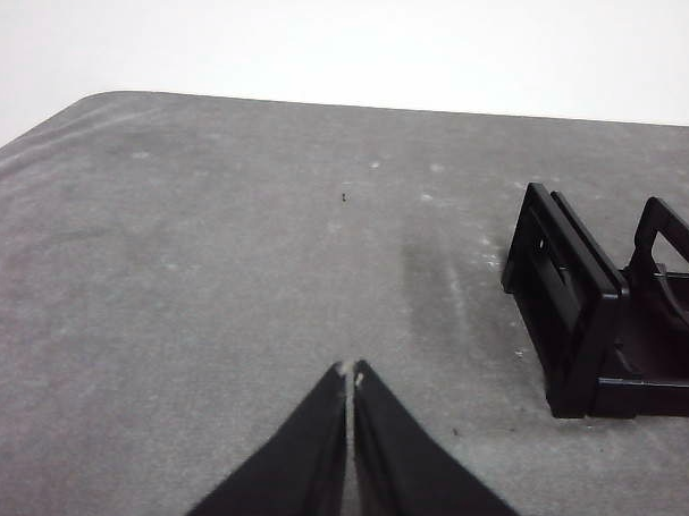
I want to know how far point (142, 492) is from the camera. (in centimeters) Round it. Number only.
22
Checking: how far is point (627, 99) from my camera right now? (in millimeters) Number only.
670
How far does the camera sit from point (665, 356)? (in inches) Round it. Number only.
12
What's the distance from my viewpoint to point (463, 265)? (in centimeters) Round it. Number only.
38
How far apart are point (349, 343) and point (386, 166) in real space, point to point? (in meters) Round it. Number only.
0.27
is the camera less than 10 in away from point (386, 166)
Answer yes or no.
No.
